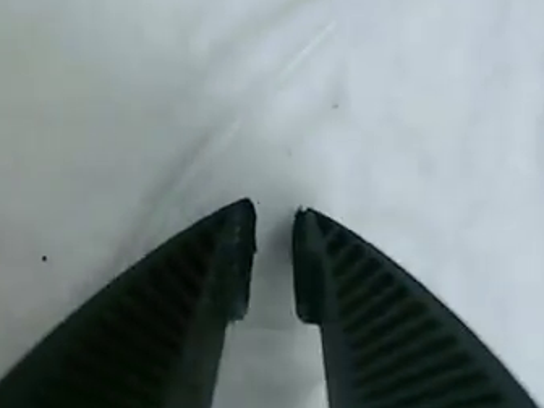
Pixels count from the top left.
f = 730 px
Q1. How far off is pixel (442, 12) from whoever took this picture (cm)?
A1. 12.5

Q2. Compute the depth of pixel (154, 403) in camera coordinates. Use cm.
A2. 9.2

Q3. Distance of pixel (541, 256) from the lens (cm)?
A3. 13.2

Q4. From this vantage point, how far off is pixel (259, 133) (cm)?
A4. 13.0

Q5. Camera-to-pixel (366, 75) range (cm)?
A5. 12.8

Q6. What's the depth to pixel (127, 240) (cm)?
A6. 13.5

